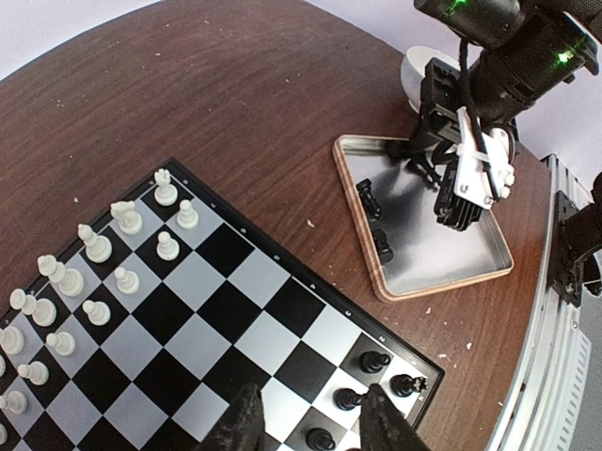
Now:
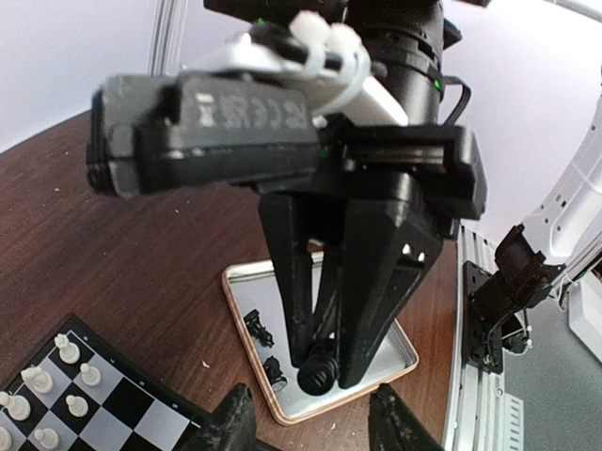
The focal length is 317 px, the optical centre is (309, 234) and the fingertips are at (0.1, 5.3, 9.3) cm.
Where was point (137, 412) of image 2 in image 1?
[234, 259]
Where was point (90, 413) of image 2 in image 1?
[180, 258]
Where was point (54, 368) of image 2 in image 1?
[145, 209]
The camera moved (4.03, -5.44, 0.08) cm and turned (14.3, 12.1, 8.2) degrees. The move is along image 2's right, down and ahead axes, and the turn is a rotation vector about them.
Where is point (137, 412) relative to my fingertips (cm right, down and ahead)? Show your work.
Same point in image 1: (234, 259)
Lens distortion: too large to triangulate
Estimated depth ≈ 18.9 cm
Right of the camera ≈ -12.9 cm
Down from the camera ≈ 13.4 cm
From the fingertips = (right, down, depth) − fingertips = (-12.9, 13.4, 18.9) − (0.1, 5.3, 9.3) = (-13.0, 8.1, 9.6) cm
Between the fingers? no
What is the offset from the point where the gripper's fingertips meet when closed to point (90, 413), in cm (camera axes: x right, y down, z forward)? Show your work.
Same point in image 1: (180, 258)
Lens distortion: too large to triangulate
Estimated depth ≈ 17.1 cm
Right of the camera ≈ -16.3 cm
Down from the camera ≈ 13.4 cm
From the fingertips = (right, down, depth) − fingertips = (-16.3, 13.4, 17.1) − (0.1, 5.3, 9.3) = (-16.4, 8.1, 7.8) cm
Between the fingers? no
